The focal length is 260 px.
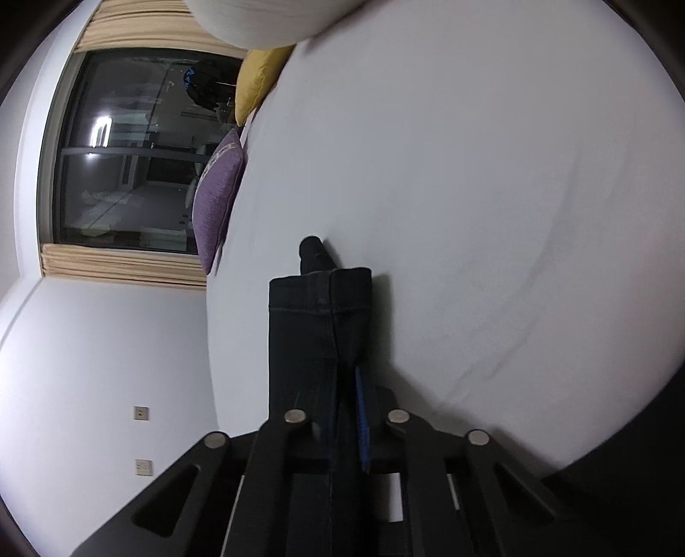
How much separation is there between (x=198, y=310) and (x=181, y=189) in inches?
61.29

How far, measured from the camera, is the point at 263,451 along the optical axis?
0.061 m

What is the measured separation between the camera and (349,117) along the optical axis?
186 mm

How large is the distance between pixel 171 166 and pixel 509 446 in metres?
3.153

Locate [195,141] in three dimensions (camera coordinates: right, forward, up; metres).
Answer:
(-1.486, 2.048, 1.601)

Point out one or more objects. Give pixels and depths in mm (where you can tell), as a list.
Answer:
- dark window (128, 150)
- white sheet (471, 193): 94 mm
- pant leg (319, 309): 130 mm
- yellow cushion (256, 81): 550 mm
- purple cushion (218, 201): 680 mm

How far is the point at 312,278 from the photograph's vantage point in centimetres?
13.1

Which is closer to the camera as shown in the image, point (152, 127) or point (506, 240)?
point (506, 240)

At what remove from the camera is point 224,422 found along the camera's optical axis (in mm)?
604

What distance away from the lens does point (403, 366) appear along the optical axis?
121mm

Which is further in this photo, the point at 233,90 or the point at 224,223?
the point at 233,90

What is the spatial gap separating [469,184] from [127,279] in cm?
249.2

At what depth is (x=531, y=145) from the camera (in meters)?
0.068

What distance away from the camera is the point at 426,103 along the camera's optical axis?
114 millimetres

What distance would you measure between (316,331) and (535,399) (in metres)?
0.104

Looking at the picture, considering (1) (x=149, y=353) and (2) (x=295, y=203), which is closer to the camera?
(2) (x=295, y=203)

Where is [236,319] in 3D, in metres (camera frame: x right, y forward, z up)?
(-0.200, 0.477, -0.044)

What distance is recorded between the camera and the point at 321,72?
261 mm
